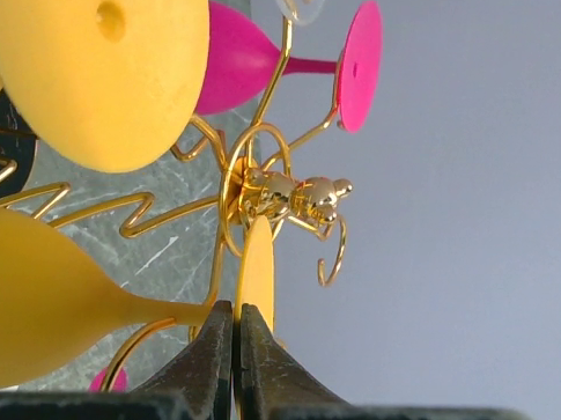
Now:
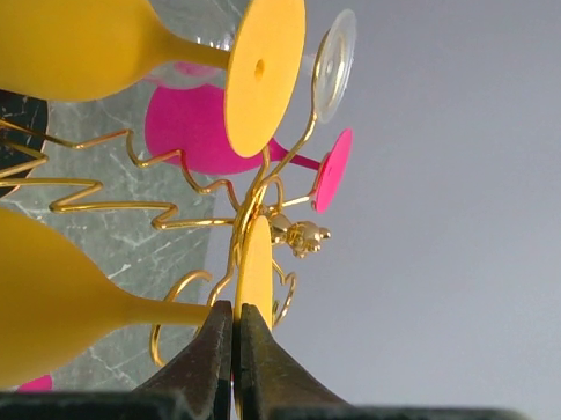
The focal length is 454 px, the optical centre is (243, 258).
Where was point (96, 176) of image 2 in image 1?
hidden
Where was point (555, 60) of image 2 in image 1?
out of view
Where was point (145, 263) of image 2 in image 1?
[202, 228]
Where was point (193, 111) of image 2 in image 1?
hidden
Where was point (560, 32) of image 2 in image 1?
out of view
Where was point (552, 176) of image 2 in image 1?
out of view
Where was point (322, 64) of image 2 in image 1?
out of view
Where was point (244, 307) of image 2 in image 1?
on the gripper
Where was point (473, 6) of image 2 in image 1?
out of view
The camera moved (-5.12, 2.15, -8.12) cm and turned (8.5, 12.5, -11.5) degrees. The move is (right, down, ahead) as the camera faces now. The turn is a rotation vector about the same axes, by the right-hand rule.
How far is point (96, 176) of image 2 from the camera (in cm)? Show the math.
Same point in image 1: hidden, so can't triangulate
Depth by eye ≈ 57.9 cm
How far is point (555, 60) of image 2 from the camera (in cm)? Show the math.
Same point in image 1: out of view, so can't triangulate
Depth by eye ≈ 62.0 cm
